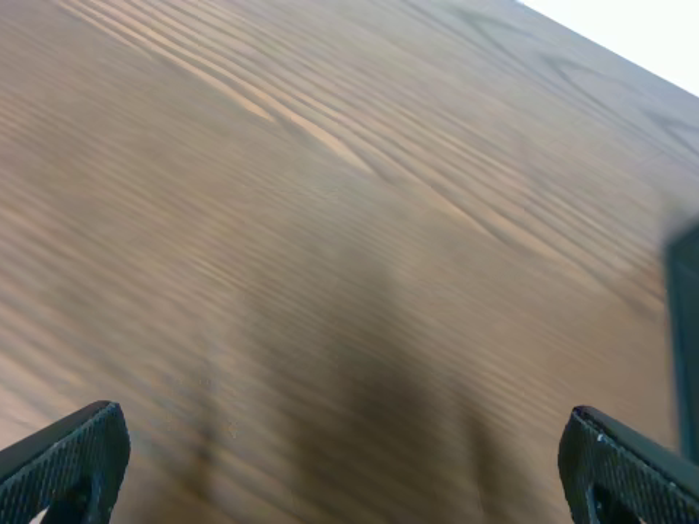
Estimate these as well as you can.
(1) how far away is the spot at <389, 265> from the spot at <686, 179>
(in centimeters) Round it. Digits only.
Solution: 30
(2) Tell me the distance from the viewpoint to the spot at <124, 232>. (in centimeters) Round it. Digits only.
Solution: 19
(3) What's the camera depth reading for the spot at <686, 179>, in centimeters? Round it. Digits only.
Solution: 38
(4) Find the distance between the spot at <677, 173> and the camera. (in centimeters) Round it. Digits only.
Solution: 38
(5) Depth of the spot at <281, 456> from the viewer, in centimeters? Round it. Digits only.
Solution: 16
